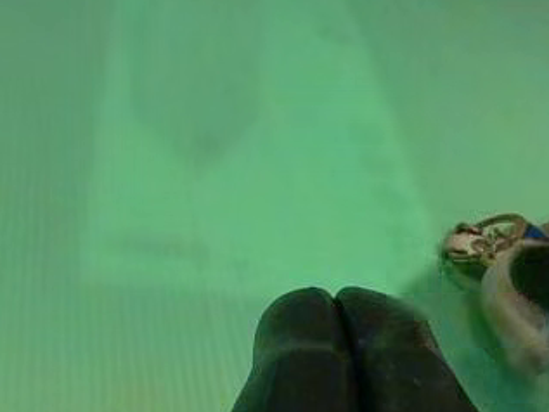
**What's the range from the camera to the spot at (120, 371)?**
I'd say 0.179 m.

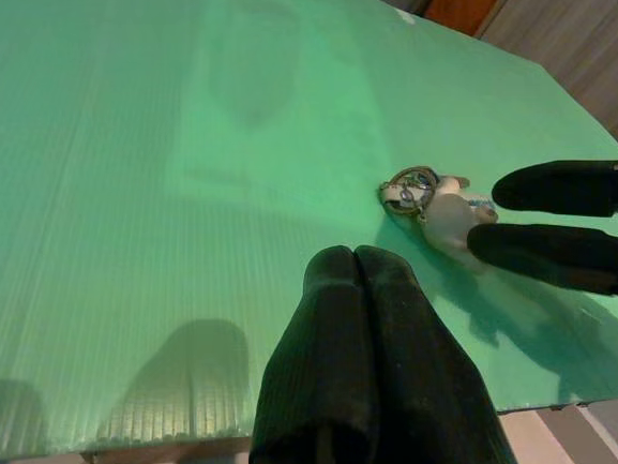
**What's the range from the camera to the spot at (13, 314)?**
I'd say 0.134 m.

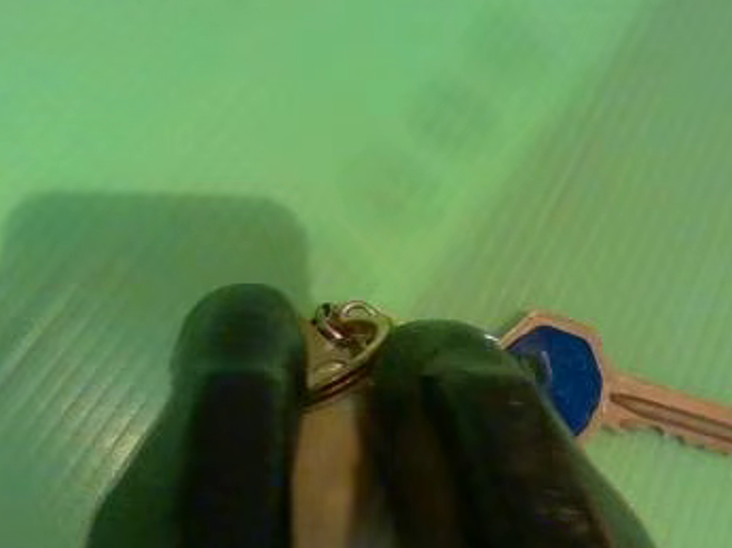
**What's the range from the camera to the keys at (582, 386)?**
I'd say 0.148 m.

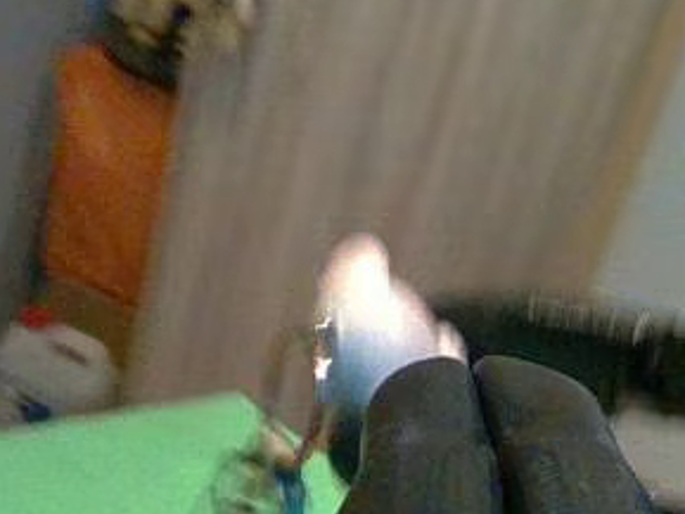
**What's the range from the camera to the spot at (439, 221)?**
I'd say 0.956 m.

